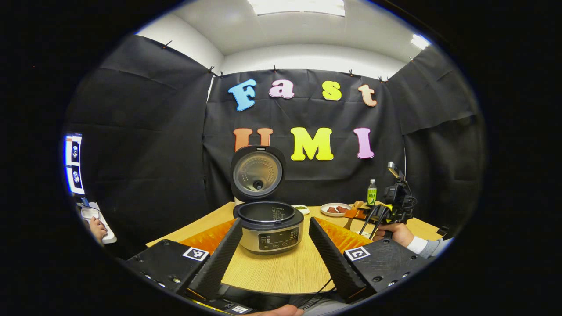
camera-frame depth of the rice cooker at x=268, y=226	34.7 centimetres
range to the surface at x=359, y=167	103.7 centimetres
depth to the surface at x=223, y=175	105.0 centimetres
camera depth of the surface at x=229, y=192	106.0 centimetres
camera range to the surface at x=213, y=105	106.9 centimetres
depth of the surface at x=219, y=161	104.1 centimetres
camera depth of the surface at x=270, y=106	111.0 centimetres
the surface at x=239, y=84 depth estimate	108.7 centimetres
